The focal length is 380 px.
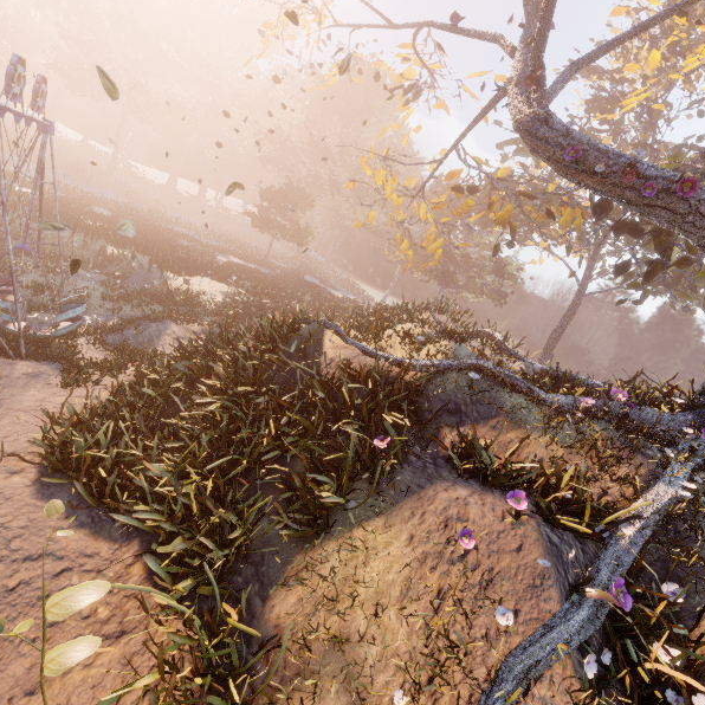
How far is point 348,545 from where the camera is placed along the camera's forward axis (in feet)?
20.0

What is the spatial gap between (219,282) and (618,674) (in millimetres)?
24648

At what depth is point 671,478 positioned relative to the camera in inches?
284

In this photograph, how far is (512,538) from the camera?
5.83 m

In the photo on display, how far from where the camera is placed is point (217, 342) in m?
10.6

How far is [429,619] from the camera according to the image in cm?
512

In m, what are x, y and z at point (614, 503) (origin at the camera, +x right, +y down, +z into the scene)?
(4.76, 2.74, 6.96)

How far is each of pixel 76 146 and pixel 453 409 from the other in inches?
3329

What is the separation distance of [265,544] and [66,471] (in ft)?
14.6

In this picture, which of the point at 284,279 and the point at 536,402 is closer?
the point at 536,402

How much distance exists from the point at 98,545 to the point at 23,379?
5.97m

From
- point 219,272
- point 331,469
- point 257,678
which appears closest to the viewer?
point 257,678

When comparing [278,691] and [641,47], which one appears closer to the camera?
[278,691]

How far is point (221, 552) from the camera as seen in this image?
5998 mm

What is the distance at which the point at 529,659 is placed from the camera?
433 cm

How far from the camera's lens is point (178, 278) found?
20.3 metres

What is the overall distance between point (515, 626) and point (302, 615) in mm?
2977

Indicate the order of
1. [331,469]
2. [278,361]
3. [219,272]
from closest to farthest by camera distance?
[331,469] < [278,361] < [219,272]

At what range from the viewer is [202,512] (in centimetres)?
672

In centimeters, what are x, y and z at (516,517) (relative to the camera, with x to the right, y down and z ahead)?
(258, 261, 605)

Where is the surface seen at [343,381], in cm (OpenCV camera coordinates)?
(-19, 60, 784)

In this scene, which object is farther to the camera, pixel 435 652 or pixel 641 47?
pixel 641 47

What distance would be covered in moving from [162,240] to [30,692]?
29083 millimetres
